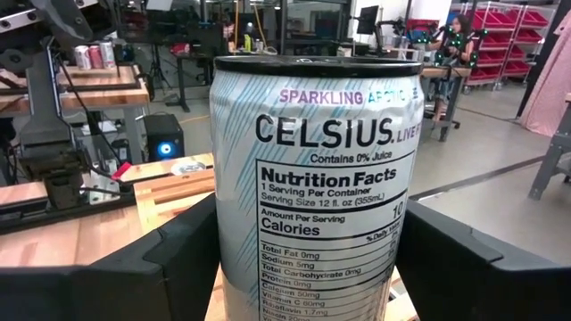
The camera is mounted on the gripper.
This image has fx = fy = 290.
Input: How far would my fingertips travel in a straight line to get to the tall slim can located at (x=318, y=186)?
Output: 45 millimetres
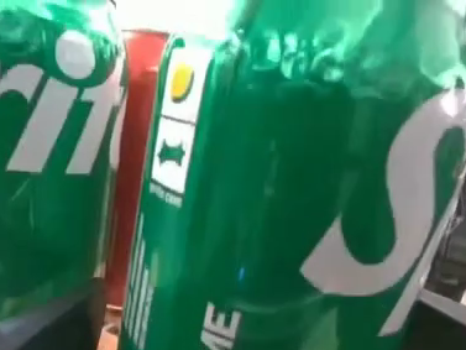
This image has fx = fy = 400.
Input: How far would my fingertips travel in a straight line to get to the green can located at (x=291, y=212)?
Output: 50 millimetres
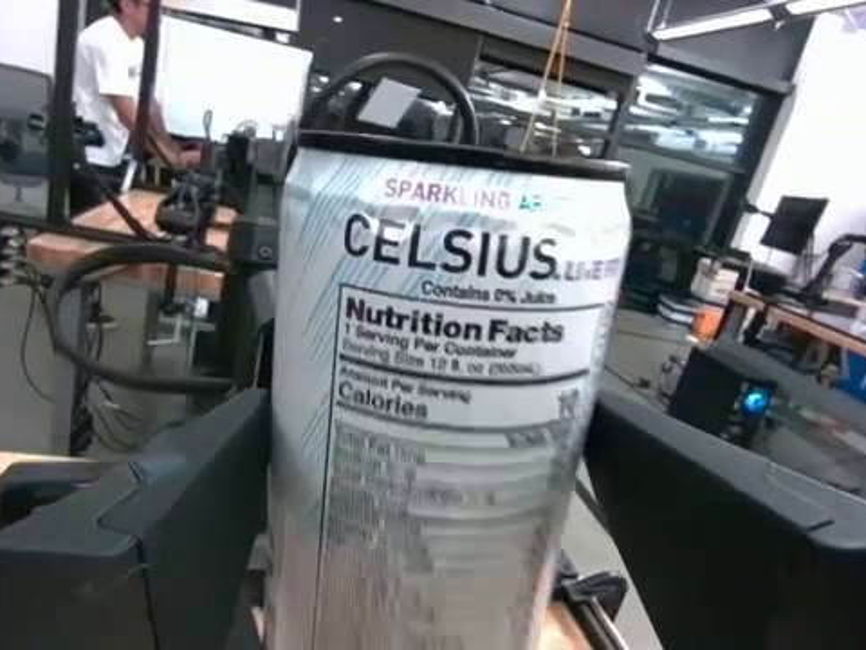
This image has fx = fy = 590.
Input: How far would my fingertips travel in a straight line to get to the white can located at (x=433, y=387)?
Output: 37 millimetres
